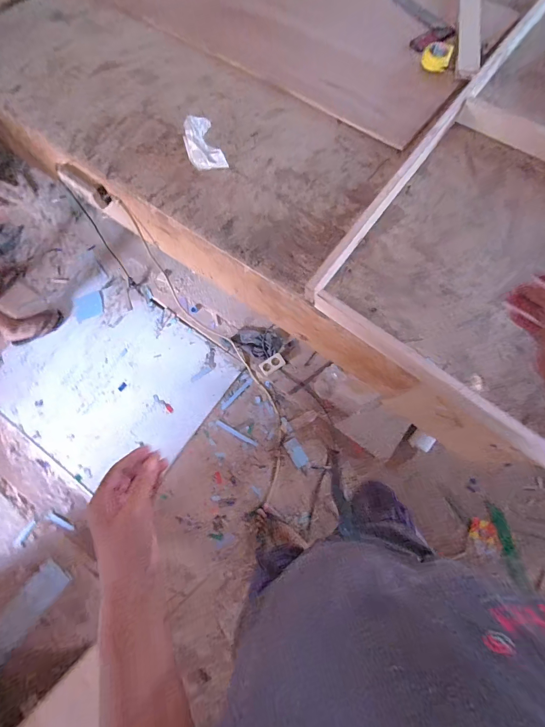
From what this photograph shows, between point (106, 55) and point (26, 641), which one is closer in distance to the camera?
point (106, 55)

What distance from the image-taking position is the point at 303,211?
2.453 feet

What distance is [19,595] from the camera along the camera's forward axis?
1.239 meters

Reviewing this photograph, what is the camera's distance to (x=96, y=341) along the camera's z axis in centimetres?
151.7

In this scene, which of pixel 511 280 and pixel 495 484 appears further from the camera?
pixel 495 484

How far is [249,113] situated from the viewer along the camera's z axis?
83.0 cm

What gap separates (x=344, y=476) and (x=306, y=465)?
155 millimetres

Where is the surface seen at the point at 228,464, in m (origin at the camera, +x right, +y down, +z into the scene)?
(-0.183, 0.424, 1.388)

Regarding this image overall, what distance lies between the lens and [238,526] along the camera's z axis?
133.3 cm

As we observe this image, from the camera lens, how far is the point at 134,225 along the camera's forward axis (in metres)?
0.940

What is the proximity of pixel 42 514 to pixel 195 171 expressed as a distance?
1389mm

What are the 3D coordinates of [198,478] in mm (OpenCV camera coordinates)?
(-303, 473, 1365)

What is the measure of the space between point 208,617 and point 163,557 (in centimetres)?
26.9

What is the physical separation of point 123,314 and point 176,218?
93.3cm

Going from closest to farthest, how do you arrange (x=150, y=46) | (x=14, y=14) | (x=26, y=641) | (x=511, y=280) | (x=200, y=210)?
1. (x=511, y=280)
2. (x=200, y=210)
3. (x=150, y=46)
4. (x=14, y=14)
5. (x=26, y=641)

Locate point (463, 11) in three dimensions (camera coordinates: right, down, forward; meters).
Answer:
(0.506, -0.934, 0.881)

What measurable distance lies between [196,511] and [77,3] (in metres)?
1.777

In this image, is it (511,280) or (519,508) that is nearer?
(511,280)

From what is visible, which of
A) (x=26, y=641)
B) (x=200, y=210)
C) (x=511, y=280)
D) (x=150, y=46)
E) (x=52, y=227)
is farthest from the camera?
(x=52, y=227)

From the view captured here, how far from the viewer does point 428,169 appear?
2.524ft

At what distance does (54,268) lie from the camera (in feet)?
5.330

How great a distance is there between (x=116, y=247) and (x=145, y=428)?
0.879 metres

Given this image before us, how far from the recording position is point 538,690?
393 millimetres
